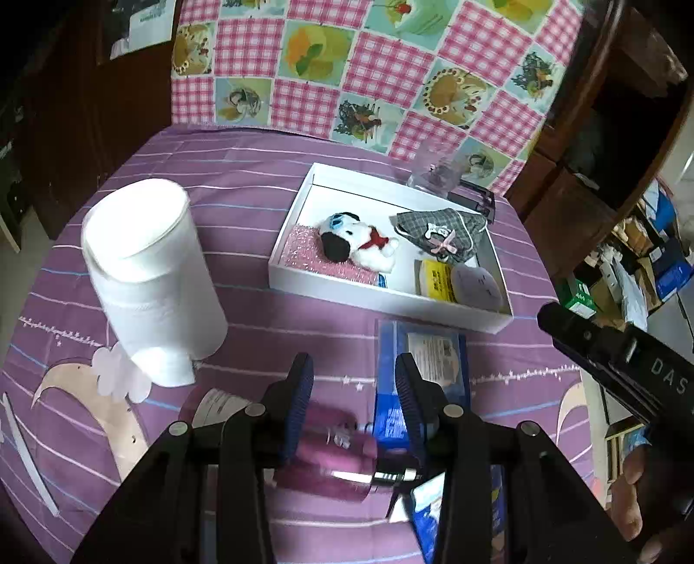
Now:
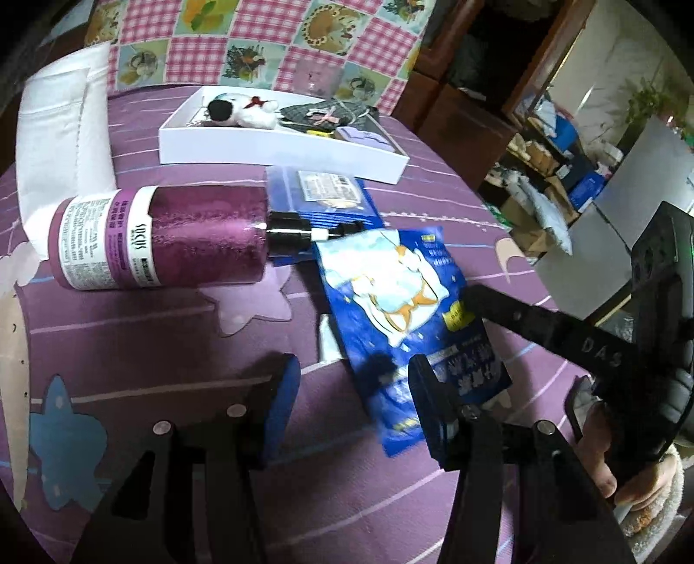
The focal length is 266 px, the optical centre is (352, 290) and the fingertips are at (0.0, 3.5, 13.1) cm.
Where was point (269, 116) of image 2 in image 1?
[387, 261]
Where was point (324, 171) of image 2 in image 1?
[432, 329]
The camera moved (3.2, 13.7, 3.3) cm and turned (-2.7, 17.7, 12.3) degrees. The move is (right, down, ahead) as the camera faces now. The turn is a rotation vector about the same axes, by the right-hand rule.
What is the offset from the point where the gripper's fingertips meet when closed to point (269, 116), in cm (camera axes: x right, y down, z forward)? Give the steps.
Same point in image 1: (387, 261)
Lens distortion: too large to triangulate
Estimated depth: about 21.5 cm
Right of the camera: about -8.4 cm
Down from the camera: about -17.4 cm
Offset = (right, down, depth) - fingertips = (-8.4, -17.4, 21.5) - (0.0, 3.5, 13.1) = (-8.4, -20.9, 8.4) cm
Is that point where the fingertips would close? no
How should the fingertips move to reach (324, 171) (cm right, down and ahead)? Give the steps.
Same point in image 1: (432, 329)
Lens distortion: too large to triangulate
Estimated depth: about 25.9 cm
Right of the camera: about -3.0 cm
Down from the camera: about -12.6 cm
Offset = (right, down, depth) - fingertips = (-3.0, -12.6, 25.9) - (0.0, 3.5, 13.1) = (-3.0, -16.1, 12.8) cm
Is that point where the fingertips would close? no
